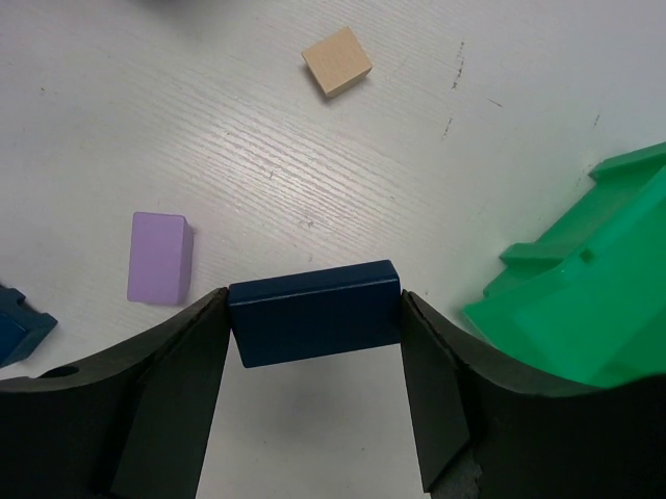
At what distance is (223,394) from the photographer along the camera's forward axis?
266mm

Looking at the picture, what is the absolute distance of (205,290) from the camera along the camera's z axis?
0.868ft

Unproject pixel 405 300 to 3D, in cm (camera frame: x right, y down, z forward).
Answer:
(2.4, 1.5, 13.7)

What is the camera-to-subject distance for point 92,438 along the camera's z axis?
6.3cm

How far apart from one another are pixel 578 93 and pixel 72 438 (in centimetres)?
34.0

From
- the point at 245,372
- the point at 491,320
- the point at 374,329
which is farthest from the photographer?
the point at 245,372

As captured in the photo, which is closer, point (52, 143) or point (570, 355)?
point (52, 143)

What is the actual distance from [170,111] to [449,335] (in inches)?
9.32

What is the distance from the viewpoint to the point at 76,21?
25.4 cm

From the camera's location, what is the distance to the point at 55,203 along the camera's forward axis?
0.837 ft

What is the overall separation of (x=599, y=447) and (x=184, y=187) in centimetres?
26.0

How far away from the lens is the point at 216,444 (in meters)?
0.267

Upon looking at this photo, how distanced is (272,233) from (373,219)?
0.222 ft

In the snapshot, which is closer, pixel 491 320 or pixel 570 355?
pixel 491 320

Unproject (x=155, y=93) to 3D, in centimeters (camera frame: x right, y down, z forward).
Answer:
(-11.4, -10.4, 25.9)

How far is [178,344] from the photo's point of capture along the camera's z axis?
3.82 inches

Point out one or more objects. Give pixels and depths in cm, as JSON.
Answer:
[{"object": "lilac block", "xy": [159, 258], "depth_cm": 23.7}, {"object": "dark blue block", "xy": [314, 313], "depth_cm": 13.7}, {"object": "cream block", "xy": [336, 60], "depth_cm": 25.1}]

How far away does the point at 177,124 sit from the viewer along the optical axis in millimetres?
261
